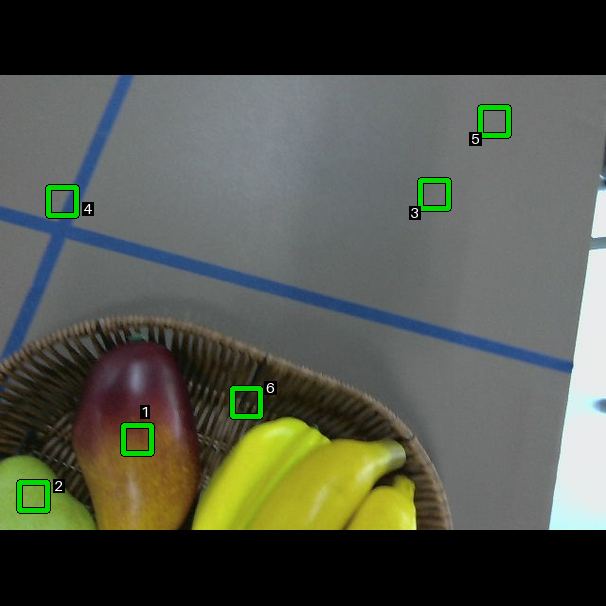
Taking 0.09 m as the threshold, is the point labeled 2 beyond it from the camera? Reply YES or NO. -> YES.
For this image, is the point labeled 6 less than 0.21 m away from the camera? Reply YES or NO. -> NO.
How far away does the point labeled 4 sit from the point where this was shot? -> 0.303 m.
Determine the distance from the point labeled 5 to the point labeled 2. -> 0.413 m.
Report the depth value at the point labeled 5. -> 0.362 m.
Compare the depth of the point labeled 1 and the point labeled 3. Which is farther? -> The point labeled 3.
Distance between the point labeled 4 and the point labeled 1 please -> 0.179 m.
